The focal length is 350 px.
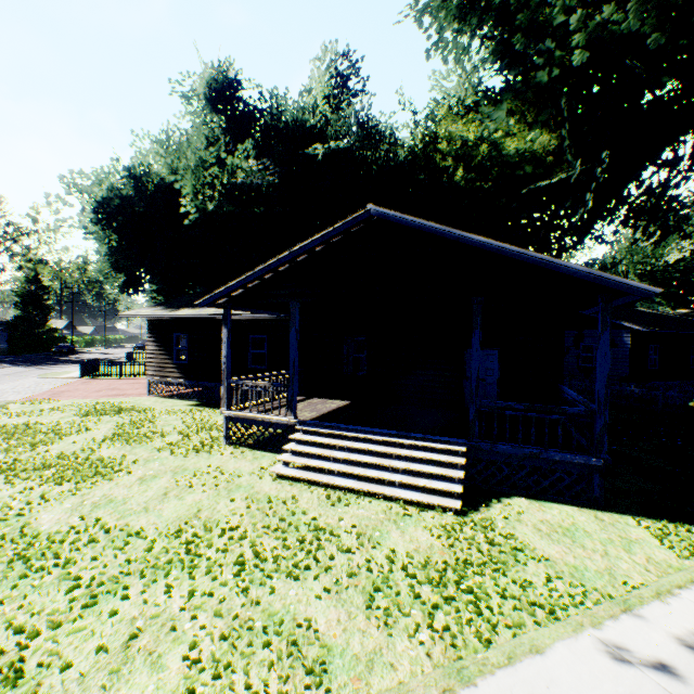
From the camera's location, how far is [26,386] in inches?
846

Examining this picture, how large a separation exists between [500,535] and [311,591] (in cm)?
352

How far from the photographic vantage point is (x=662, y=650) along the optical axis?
12.5 feet

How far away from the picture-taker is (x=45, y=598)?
4492 mm

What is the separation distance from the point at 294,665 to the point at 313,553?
1.85 m

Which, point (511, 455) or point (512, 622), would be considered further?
point (511, 455)

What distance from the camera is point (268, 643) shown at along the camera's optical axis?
3.86 meters

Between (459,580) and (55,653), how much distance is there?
15.8 feet

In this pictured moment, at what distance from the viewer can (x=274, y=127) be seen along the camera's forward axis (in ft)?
71.6

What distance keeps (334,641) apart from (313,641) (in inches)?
9.5

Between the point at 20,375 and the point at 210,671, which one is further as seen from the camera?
the point at 20,375

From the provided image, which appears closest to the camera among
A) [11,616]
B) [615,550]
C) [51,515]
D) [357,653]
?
[357,653]

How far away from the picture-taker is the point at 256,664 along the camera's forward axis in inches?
144

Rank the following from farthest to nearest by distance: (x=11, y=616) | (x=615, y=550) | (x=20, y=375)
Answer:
(x=20, y=375)
(x=615, y=550)
(x=11, y=616)

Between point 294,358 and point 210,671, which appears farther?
point 294,358

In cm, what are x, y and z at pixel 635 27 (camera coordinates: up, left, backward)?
(1145, -1036, -1244)

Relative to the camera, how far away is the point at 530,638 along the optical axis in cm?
392

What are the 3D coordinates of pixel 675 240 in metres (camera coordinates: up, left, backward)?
(14.74, -45.26, -47.88)

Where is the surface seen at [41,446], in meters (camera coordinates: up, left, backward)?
(-3.01, 9.26, -10.53)

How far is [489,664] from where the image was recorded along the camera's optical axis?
11.8ft

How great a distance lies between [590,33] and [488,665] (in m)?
19.7

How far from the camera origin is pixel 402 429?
31.2 ft

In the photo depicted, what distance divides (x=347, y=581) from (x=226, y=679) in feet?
6.20
